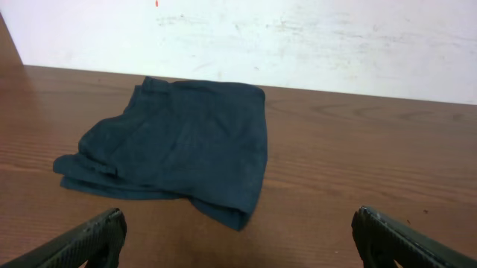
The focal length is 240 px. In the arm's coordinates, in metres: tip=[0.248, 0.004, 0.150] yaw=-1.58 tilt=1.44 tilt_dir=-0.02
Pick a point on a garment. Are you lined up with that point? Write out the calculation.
Garment: pixel (179, 149)
Going straight down, the gripper lands: below the image
Gap right in the image ≈ -0.071 m
Gap up in the image ≈ 0.203 m
Image right, in the arm's axes = (cos(yaw), sin(yaw)) = (cos(-1.58), sin(-1.58)) = (-0.009, -1.000)
Image up, in the arm's axes = (-sin(yaw), cos(yaw)) = (1.000, -0.009)
Move = gap right · image right + gap up · image up = -0.071 · (-0.009, -1.000) + 0.203 · (1.000, -0.009) = (0.204, 0.069) m
Goal = tip + move = (0.248, 0.004) + (0.204, 0.069) = (0.452, 0.073) m
Length of the move = √(0.204² + 0.069²) = 0.215 m
Lined up (within 0.02 m)? 0.215 ≥ 0.02, so no
